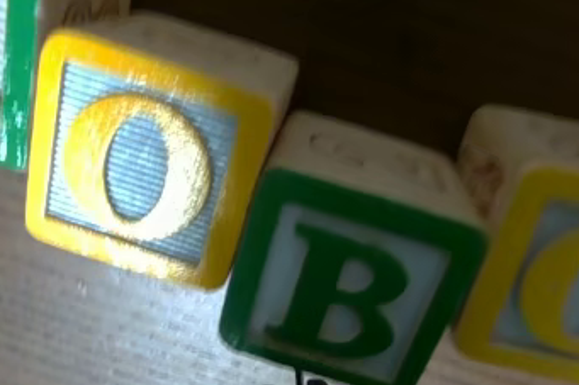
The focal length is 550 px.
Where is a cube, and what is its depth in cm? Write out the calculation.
Position in the image: (362, 245)
Edges: (248, 222), (467, 291)
Size in the image = √((467 − 248)² + (291 − 222)²) = 230 px
Real size ≈ 2.9 cm
Distance from the camera = focal length × real size ÷ size in the image = 550 × 2.9 ÷ 230 = 6.9 cm
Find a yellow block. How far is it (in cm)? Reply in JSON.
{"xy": [532, 270], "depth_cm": 7.1}
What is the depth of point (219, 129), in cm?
6.8
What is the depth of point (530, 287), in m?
0.072
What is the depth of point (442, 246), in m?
0.068
